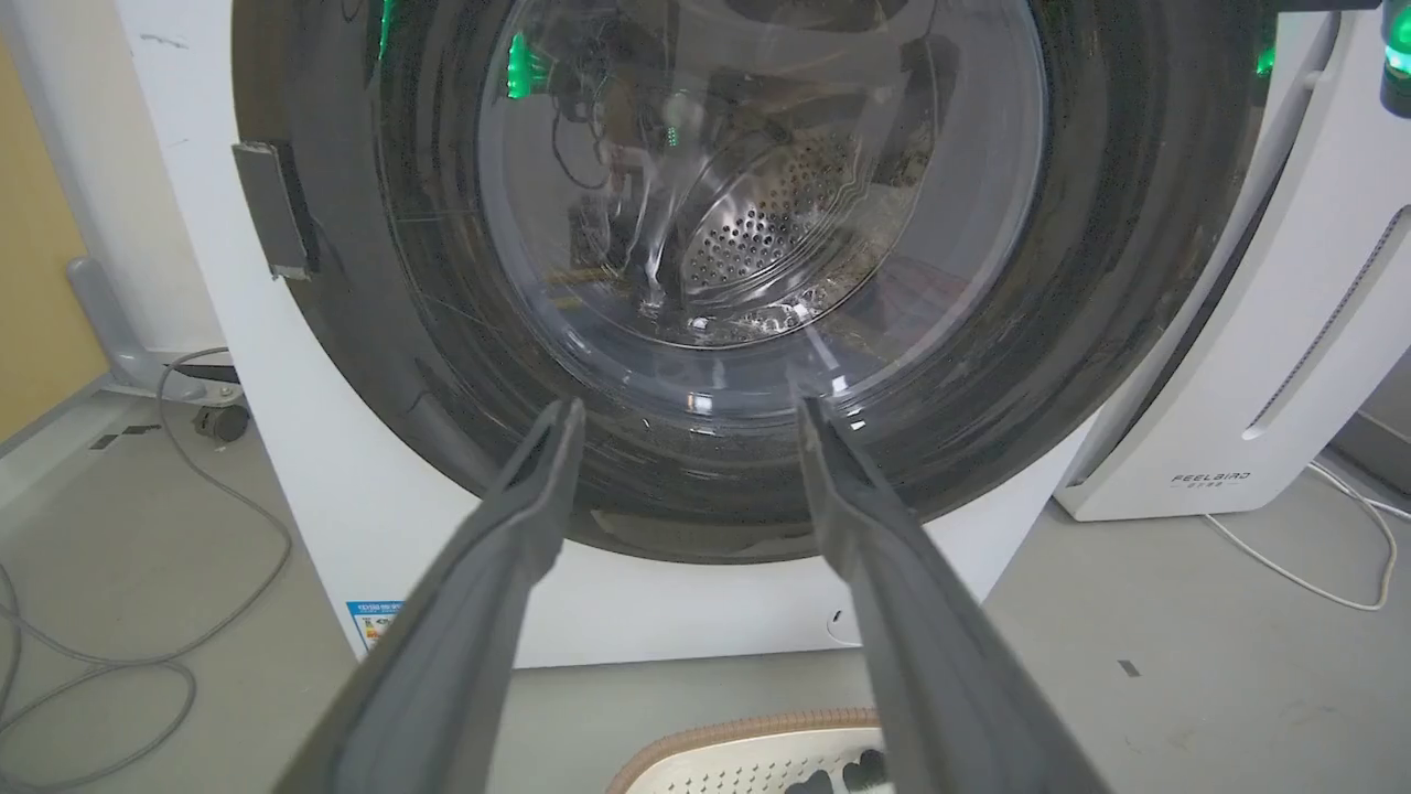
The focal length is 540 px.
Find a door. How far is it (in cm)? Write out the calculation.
Location: (441, 330)
Opposite edges: (308, 282), (1193, 282)
Size in the image = 1193 - 308 = 885 px
Actual size: about 47.2 cm
Depth = focal length * actual size / size in the image = 540 * 47.2 / 885 = 28.8 cm
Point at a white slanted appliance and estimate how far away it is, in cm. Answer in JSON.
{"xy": [1245, 363], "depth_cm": 61.9}
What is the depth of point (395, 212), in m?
0.257
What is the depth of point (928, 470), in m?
0.360
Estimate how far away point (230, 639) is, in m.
0.540
